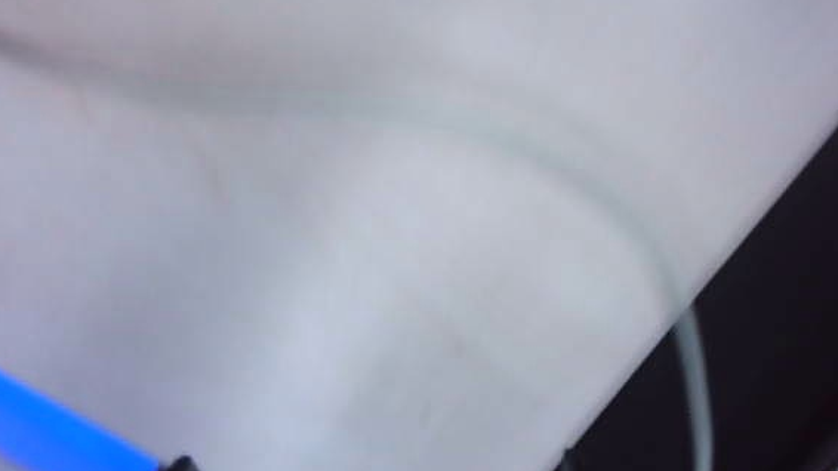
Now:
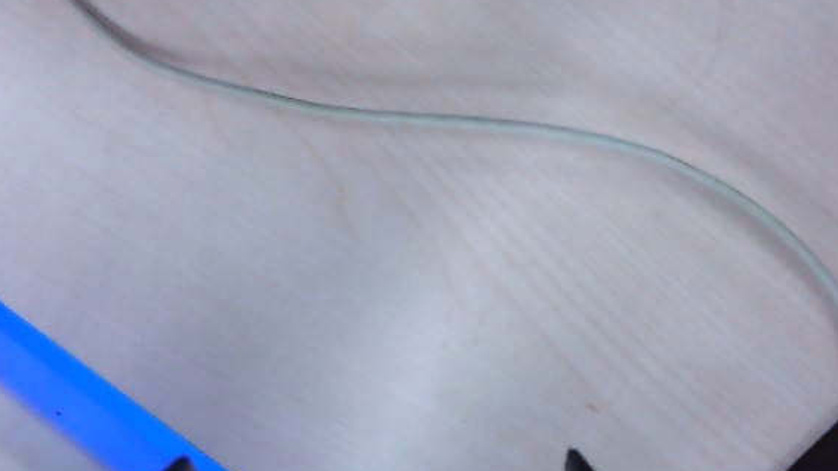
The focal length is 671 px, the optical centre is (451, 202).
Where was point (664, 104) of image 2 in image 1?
[496, 92]
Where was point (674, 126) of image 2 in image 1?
[506, 111]
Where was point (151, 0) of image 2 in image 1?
[18, 9]
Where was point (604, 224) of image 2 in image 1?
[455, 197]
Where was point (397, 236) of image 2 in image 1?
[273, 220]
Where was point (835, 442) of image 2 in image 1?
[652, 365]
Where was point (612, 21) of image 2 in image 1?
[448, 22]
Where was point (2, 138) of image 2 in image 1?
out of view
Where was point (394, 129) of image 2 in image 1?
[263, 123]
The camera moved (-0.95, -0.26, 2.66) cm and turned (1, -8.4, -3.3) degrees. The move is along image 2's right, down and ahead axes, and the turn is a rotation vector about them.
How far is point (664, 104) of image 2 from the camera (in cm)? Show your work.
Match in image 1: (496, 92)
Lens distortion: small
With the camera's turn undone = (496, 92) rotated by (-1, 8.4, 3.3) degrees = (602, 107)
Parallax in x = 602 − 664 = -62 px
Pixels from centre = 602 − 451 = 151 px
Depth = (focal length × move right − pixels from centre × move ahead) / parallax = (671 × (-0.95) − 151 × 2.66) / (-62) = (-637.45 − 401.66) / (-62) = -1039.11 / (-62) = 16.8 cm
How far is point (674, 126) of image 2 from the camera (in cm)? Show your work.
Match in image 1: (506, 111)
Lens distortion: small
With the camera's turn undone = (506, 111) rotated by (-1, 8.4, 3.3) degrees = (612, 127)
Parallax in x = 612 − 674 = -62 px
Pixels from centre = 612 − 451 = 161 px
Depth = (focal length × move right − pixels from centre × move ahead) / parallax = (671 × (-0.95) − 161 × 2.66) / (-62) = (-637.45 − 428.26) / (-62) = -1065.71 / (-62) = 17.2 cm
